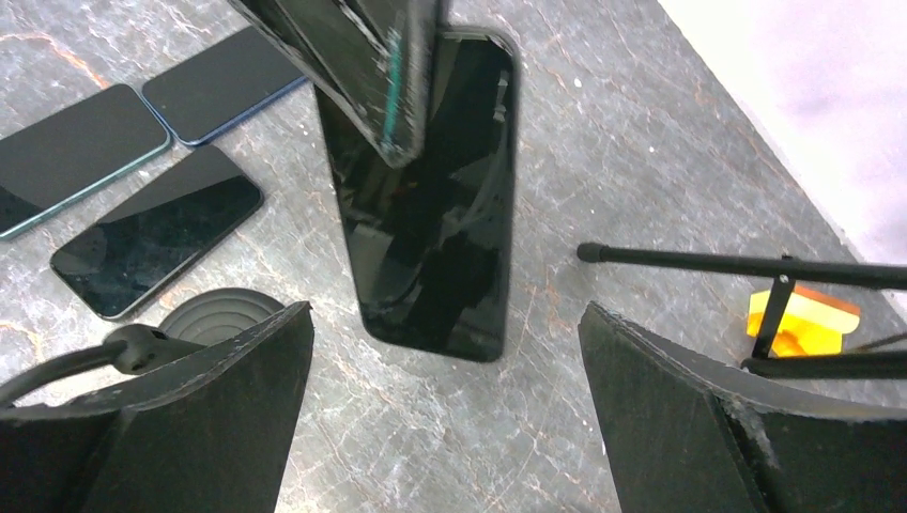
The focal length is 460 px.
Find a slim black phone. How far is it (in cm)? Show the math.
Pixel: (426, 213)
Endpoints: (334, 189), (514, 196)
Size in pixels = sqrt((514 - 334)**2 + (196 - 189)**2) = 180 px
Physical size ~ 7.0 cm
Depth = focal length * physical size / size in pixels = 460 * 7.0 / 180 = 17.9 cm
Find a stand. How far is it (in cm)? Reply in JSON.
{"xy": [861, 366], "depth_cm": 30.2}
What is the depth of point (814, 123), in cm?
45.7
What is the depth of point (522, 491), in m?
0.35
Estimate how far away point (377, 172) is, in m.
0.17
